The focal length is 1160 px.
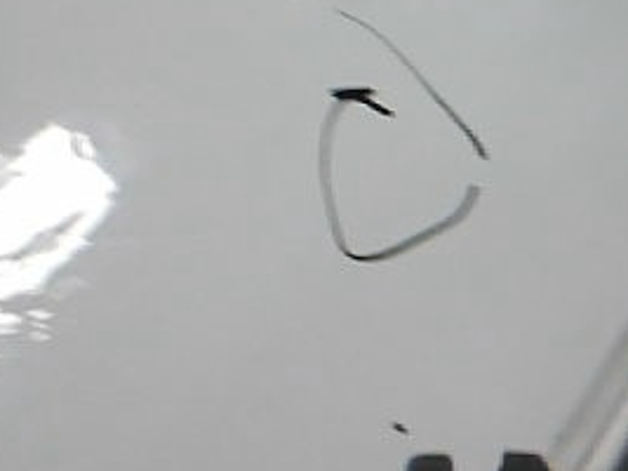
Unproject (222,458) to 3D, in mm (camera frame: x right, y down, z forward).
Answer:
(-23, 58, 312)

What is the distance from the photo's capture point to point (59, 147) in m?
0.353

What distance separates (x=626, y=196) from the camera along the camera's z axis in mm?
398

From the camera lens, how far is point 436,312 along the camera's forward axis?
352 millimetres

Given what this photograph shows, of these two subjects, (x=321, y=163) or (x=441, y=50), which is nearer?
(x=321, y=163)

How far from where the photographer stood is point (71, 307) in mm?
326

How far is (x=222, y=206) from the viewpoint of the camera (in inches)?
13.99

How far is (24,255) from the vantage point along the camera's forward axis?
13.06 inches

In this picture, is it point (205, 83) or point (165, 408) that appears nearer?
point (165, 408)

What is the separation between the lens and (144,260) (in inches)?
13.36

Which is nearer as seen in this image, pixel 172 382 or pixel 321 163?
pixel 172 382

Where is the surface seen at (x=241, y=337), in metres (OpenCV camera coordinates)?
(-0.020, 0.029, 0.333)

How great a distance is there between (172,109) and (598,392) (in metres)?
0.158

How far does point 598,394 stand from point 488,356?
3.6cm

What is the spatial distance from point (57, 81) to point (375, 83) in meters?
0.103

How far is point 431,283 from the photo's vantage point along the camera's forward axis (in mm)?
357

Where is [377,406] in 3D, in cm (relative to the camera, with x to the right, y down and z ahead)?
(1.8, 4.8, 33.0)

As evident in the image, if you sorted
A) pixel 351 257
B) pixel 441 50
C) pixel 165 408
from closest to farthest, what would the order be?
pixel 165 408
pixel 351 257
pixel 441 50

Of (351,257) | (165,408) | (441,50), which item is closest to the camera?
(165,408)

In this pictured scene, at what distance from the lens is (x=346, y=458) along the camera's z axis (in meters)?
0.320

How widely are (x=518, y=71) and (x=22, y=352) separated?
0.202 m

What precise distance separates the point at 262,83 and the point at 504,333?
0.375 ft

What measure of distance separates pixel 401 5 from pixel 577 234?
108 mm
